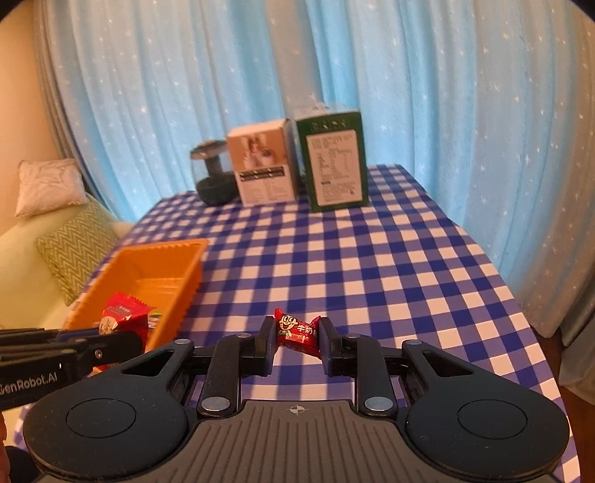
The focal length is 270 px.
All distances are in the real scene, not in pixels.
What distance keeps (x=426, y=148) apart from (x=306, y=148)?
0.482 metres

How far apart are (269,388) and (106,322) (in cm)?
20.0

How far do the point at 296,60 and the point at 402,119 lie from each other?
1.117 ft

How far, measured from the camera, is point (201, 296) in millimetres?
440

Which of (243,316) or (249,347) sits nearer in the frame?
(249,347)

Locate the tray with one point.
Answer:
(186, 256)

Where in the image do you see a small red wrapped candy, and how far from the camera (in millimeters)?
[298, 330], 136 millimeters

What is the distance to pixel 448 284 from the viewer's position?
0.366m

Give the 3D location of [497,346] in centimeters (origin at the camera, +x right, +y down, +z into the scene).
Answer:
(24.7, 11.0, 26.4)

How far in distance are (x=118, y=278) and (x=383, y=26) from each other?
0.868 metres

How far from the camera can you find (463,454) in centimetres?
3.6

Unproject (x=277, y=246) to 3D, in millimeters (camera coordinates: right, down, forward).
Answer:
(-36, -21, 514)

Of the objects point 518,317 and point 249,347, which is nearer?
point 249,347

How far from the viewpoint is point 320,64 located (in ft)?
2.242

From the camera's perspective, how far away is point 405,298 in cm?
36.5

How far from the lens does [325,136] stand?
1.615ft

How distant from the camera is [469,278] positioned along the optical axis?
363mm

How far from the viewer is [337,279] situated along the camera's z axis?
16.49 inches

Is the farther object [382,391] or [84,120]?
[84,120]
